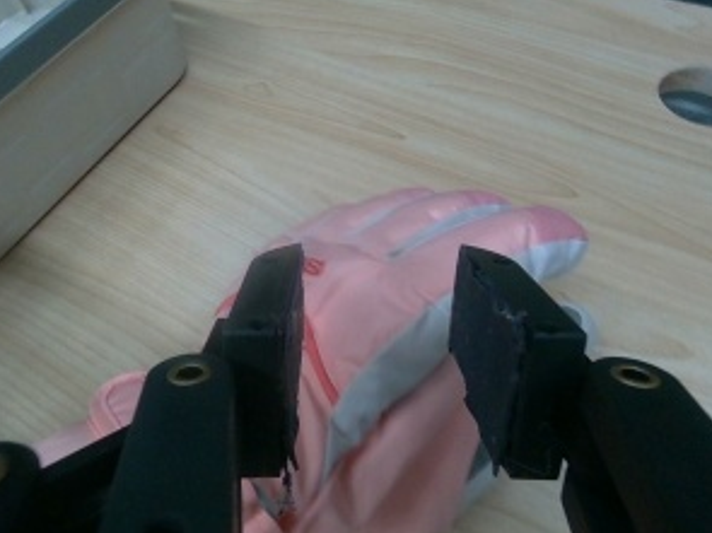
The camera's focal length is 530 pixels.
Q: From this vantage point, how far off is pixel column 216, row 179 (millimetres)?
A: 294
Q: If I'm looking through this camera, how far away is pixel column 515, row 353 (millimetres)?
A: 77
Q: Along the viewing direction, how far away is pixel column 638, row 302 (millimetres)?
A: 244
